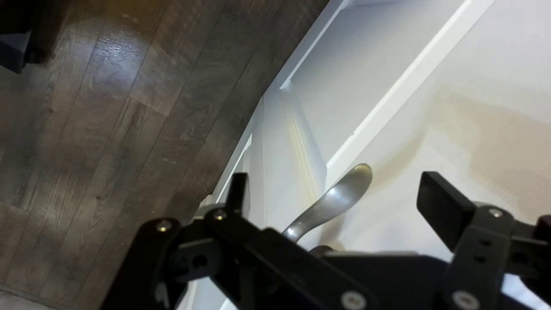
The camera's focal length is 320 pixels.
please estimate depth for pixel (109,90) About 111.9 centimetres.
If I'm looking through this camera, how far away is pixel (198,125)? About 118.4 centimetres.
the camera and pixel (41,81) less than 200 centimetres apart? Yes.
